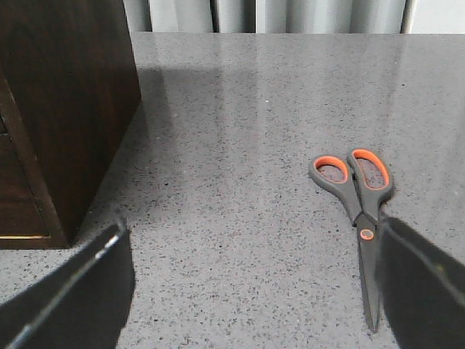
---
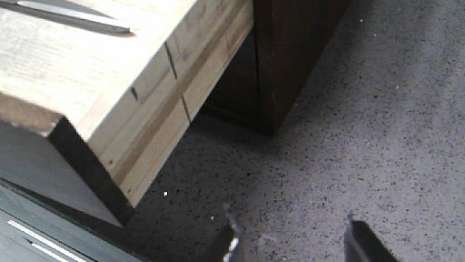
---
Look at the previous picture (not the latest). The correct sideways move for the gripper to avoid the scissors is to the left.
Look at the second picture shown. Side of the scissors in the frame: left.
